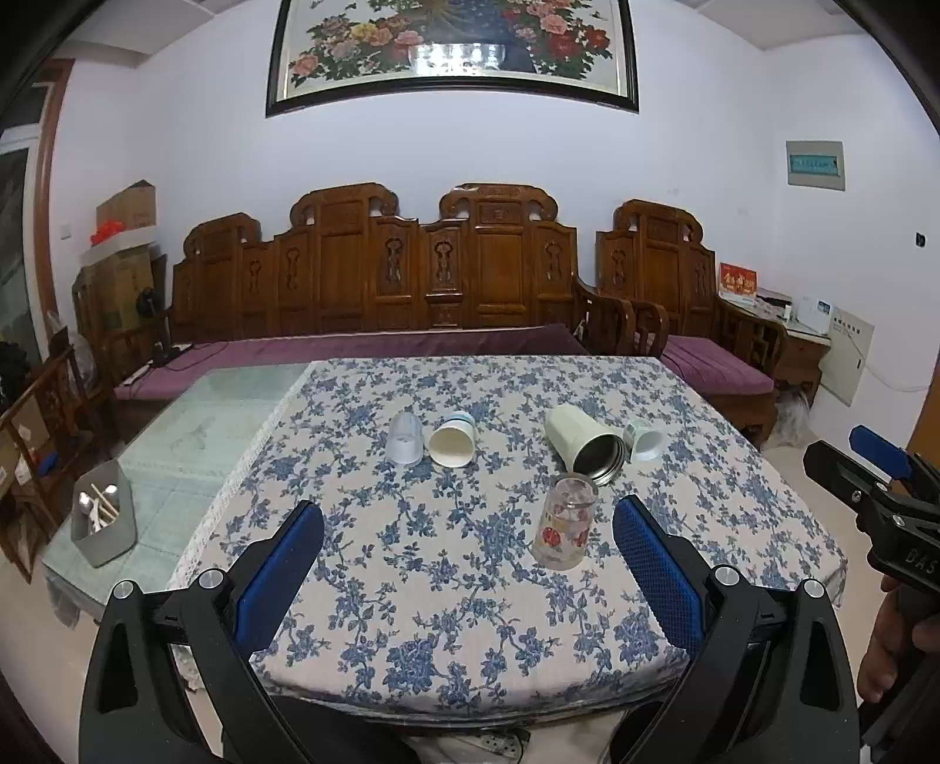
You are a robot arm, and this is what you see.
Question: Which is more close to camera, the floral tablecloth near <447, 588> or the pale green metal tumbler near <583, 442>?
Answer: the floral tablecloth

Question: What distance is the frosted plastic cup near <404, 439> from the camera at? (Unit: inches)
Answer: 21.2 in

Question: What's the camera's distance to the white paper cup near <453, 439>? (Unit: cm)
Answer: 54.0 cm

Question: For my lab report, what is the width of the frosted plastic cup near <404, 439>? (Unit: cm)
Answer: 5.6 cm

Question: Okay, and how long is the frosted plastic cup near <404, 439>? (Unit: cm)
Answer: 8.8 cm

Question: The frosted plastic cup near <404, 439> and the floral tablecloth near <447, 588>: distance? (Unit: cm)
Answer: 24.2 cm

